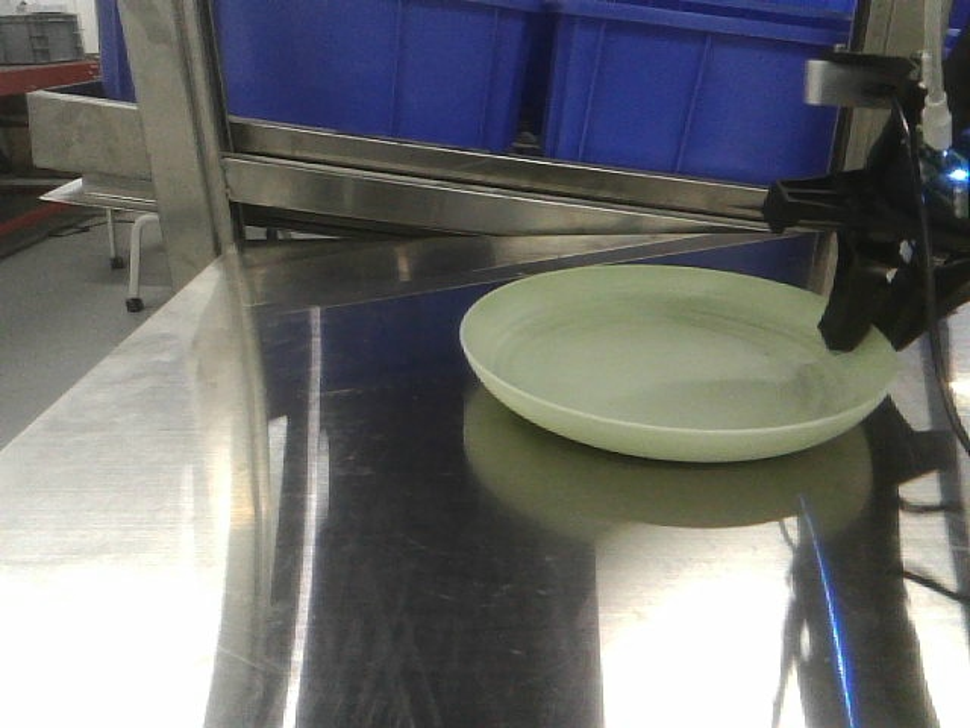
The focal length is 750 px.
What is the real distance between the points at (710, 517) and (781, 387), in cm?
10.5
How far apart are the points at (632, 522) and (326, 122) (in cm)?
64.8
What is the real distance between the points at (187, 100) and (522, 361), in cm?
42.8
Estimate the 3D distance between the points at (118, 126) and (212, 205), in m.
0.125
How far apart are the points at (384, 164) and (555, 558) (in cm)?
53.2
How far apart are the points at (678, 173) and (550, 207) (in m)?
0.144
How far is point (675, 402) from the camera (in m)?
0.379
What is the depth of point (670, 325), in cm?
48.1
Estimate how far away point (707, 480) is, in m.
0.337
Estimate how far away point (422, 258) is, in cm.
71.7
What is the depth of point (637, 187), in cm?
73.2
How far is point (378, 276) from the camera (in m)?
0.723
